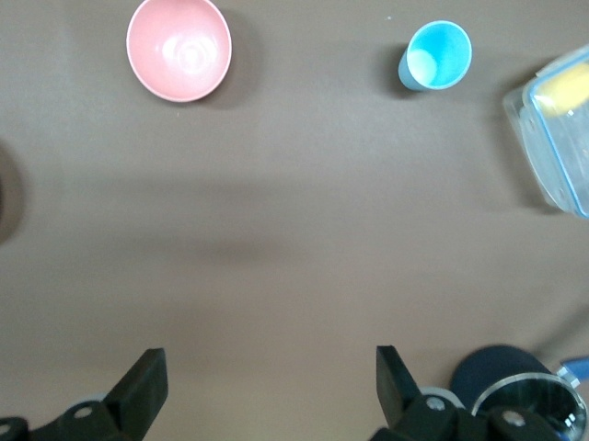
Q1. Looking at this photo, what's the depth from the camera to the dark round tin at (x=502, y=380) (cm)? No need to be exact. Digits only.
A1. 50

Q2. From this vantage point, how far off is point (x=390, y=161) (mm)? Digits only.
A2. 524

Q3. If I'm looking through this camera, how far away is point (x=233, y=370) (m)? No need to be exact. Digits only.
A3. 0.60

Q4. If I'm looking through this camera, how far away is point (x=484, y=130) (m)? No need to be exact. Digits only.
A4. 0.51

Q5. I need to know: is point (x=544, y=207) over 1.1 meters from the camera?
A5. no

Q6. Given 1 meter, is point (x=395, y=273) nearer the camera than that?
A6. yes

